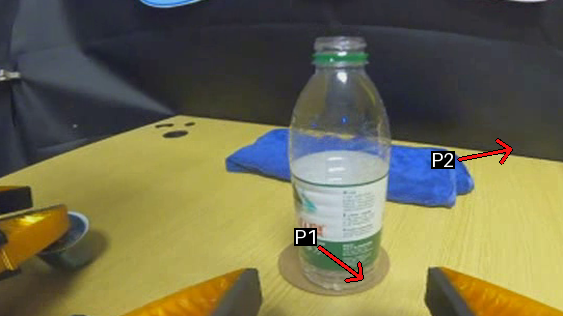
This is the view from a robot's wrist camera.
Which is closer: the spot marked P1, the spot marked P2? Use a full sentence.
When the spot marked P1 and the spot marked P2 are compared by distance to the camera, the closer is the spot marked P1.

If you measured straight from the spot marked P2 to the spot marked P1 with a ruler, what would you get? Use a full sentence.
The spot marked P2 and the spot marked P1 are 44.5 centimetres apart.

